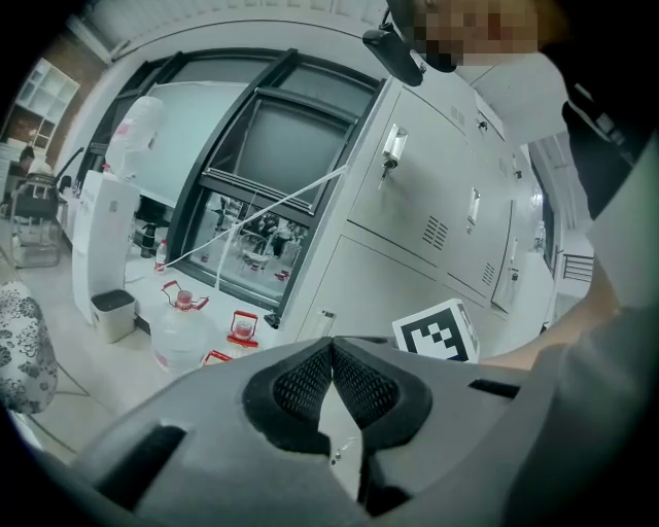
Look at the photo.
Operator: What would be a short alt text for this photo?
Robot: Gripper's fisheye view of an indoor room
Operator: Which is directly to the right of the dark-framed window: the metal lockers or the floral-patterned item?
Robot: the metal lockers
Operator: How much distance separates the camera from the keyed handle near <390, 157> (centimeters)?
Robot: 28.8cm
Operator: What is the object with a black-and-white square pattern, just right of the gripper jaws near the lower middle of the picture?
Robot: a white block with a fiducial marker
